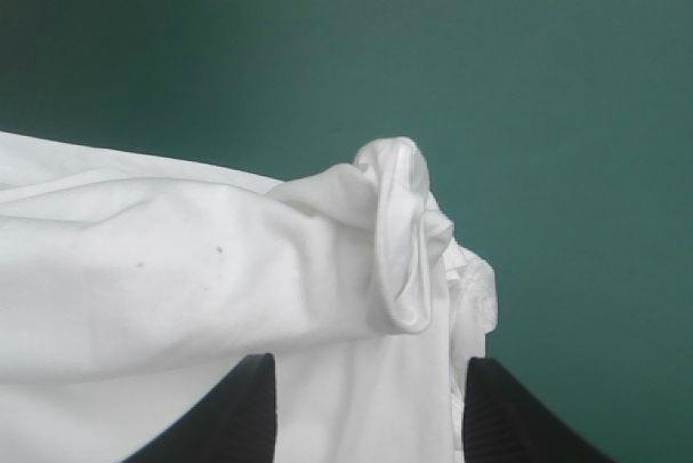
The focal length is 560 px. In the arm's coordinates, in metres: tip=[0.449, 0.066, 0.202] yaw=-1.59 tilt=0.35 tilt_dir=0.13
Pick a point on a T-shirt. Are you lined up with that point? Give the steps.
T-shirt: pixel (172, 287)
Where the gripper would land: (380, 318)
Error right in the picture ≈ -0.067 m
Error up in the picture ≈ 0.016 m
Picture right, in the arm's axes = (cos(yaw), sin(yaw)) = (cos(-1.59), sin(-1.59)) = (-0.019, -1.000)
Picture up, in the arm's axes = (-sin(yaw), cos(yaw)) = (1.000, -0.019)
Move = error right × picture right + error up × picture up = -0.067 × (-0.019, -1.000) + 0.016 × (1.000, -0.019) = (0.017, 0.067) m
Goal = tip + move = (0.449, 0.066) + (0.017, 0.067) = (0.466, 0.133) m
Distance to move = √(0.017² + 0.067²) = 0.069 m
Lined up (within 0.02 m)? 0.069 ≥ 0.02, so no
